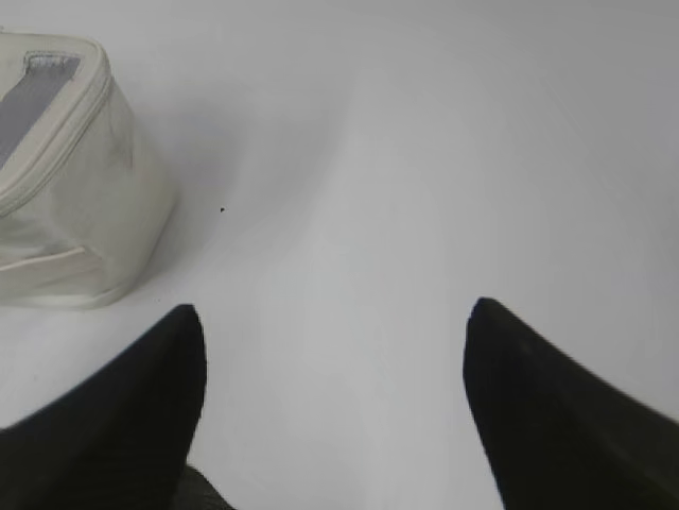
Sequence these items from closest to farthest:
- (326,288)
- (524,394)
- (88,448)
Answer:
(88,448) → (524,394) → (326,288)

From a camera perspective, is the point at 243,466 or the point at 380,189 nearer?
the point at 243,466

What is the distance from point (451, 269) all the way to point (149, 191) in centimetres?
22.6

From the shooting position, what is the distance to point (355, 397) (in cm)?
32.9

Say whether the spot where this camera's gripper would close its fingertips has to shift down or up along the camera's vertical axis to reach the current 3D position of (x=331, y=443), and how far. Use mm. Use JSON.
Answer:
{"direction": "down", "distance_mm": 100}

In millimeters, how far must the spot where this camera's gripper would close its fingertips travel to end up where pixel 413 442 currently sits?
220

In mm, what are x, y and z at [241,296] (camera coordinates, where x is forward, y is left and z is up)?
(370, 71, -44)

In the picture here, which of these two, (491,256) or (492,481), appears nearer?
(492,481)

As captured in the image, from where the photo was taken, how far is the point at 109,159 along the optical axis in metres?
0.332

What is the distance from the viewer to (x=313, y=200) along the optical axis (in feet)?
1.332

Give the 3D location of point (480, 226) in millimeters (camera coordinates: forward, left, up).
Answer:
(384, -102, 6)

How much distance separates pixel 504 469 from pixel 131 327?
1.046ft

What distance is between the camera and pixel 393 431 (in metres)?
0.317

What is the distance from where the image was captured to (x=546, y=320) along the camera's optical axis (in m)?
0.346

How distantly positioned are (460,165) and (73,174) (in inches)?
10.76

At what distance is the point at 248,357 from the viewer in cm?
34.7

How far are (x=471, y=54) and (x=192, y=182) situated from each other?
271 mm

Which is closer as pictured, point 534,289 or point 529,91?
point 534,289

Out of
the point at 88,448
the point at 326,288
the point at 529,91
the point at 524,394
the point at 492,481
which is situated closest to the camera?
the point at 88,448

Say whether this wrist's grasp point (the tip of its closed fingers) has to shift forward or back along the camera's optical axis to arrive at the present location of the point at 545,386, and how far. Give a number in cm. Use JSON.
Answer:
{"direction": "back", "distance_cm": 3.8}

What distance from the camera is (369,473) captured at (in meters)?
0.306

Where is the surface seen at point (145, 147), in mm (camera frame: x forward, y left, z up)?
(375, 140, 63)

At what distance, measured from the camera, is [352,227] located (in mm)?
391

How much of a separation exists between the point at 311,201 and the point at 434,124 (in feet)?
0.407

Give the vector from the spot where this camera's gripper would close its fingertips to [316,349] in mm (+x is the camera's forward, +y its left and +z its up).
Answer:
(225, 16, -50)

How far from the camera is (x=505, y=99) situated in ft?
1.456

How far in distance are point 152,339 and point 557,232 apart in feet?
1.112
